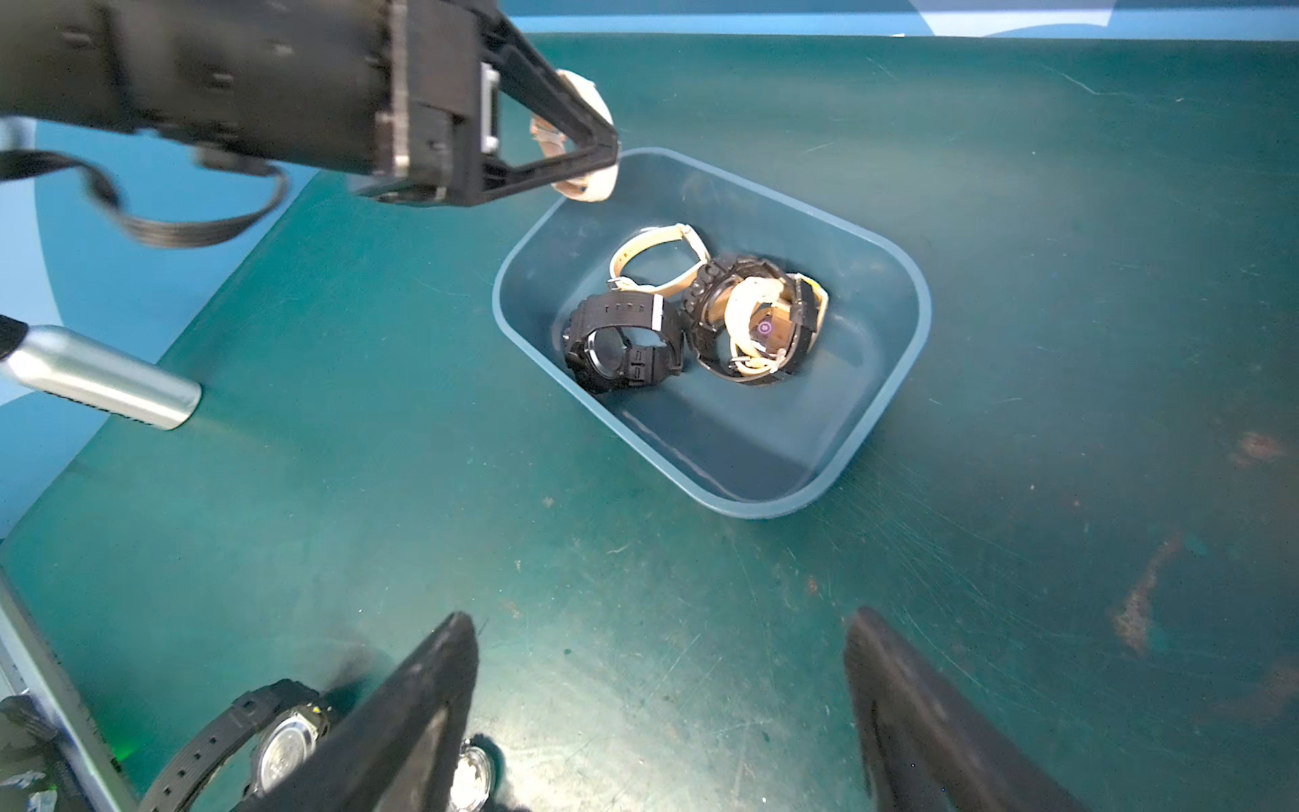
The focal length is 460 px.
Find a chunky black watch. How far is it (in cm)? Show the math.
Location: (624, 365)
Endpoints: (563, 348), (684, 330)
Size in pixels = √((684 − 563)² + (348 − 330)²) = 122 px
Real size ≈ 7.8 cm
Depth = focal length × real size / size in pixels = 460 × 7.8 / 122 = 29.4 cm
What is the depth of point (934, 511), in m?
0.247
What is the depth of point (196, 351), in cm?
47.3
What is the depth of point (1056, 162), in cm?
32.0
